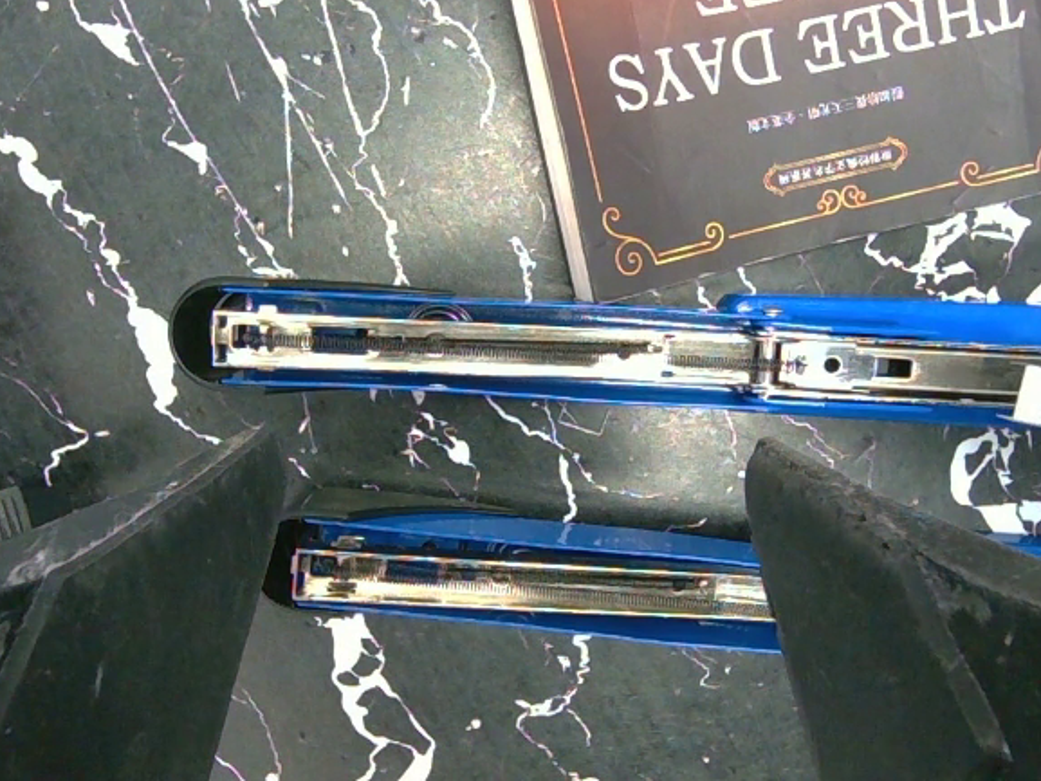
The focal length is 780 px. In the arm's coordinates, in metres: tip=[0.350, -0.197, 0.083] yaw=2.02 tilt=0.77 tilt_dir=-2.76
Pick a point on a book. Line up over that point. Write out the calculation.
Book: pixel (803, 73)
Where the gripper would land: (495, 395)
Offset right in the picture ≈ 0.076 m
Offset up in the picture ≈ 0.084 m
Picture right, in the arm's axes = (cos(yaw), sin(yaw)) = (cos(2.02), sin(2.02)) = (-0.434, 0.901)
Picture up, in the arm's axes = (-sin(yaw), cos(yaw)) = (-0.901, -0.434)
Move = offset right × picture right + offset up × picture up = 0.076 × (-0.434, 0.901) + 0.084 × (-0.901, -0.434) = (-0.109, 0.032) m
Goal = tip + move = (0.350, -0.197) + (-0.109, 0.032) = (0.241, -0.165) m
Distance to move = √((-0.109)² + 0.032²) = 0.114 m
Lined up already (within 0.02 m)? 0.114 ≥ 0.02, so no
